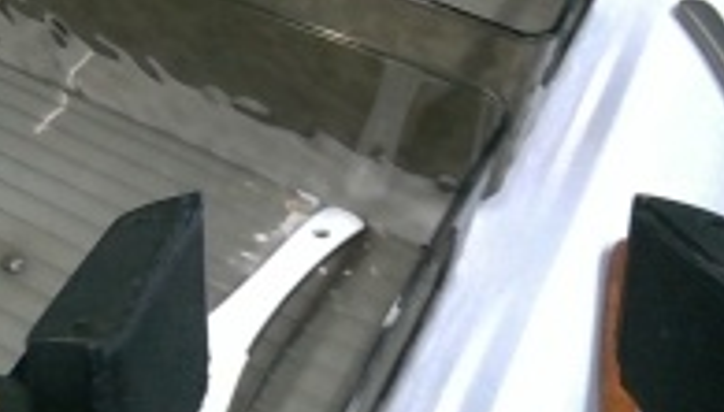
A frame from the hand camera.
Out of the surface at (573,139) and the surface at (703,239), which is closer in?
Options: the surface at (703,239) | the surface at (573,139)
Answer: the surface at (703,239)
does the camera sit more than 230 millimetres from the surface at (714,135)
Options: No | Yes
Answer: Yes
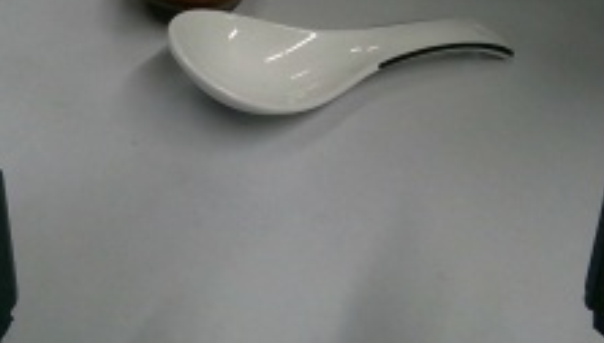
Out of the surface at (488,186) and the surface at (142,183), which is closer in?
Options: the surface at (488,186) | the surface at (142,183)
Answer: the surface at (142,183)
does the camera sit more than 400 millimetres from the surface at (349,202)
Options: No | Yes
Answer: No
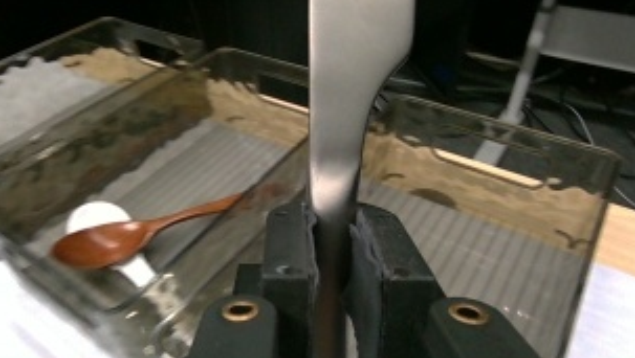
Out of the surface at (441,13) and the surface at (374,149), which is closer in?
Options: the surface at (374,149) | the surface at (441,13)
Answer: the surface at (374,149)
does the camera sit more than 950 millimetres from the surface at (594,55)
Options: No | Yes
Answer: Yes
